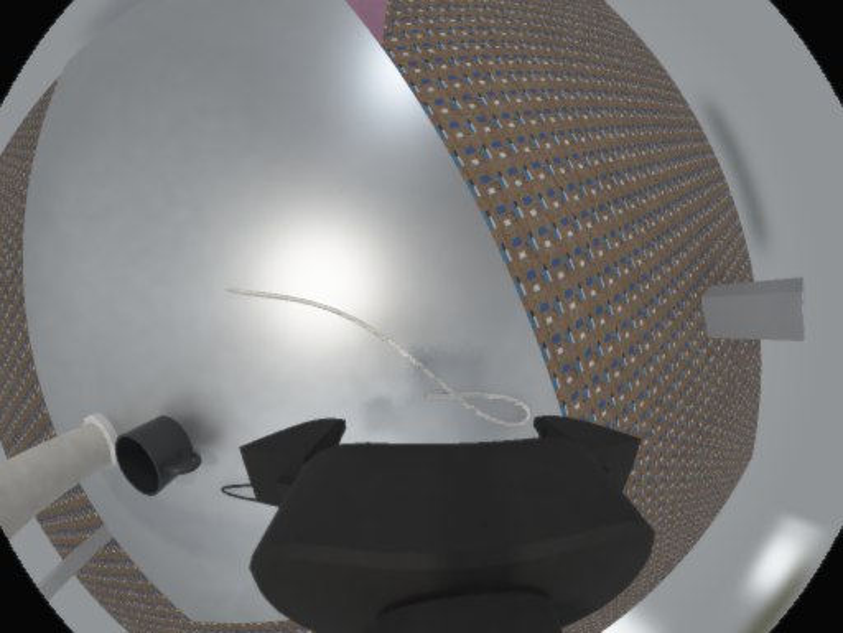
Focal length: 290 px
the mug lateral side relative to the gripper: Left.
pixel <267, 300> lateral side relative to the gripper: Left.
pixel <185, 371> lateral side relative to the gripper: Left.
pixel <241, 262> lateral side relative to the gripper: Left.
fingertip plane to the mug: 5.1 cm.
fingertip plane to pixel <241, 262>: 15.7 cm.
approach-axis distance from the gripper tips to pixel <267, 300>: 15.6 cm.
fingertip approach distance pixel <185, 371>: 12.2 cm.
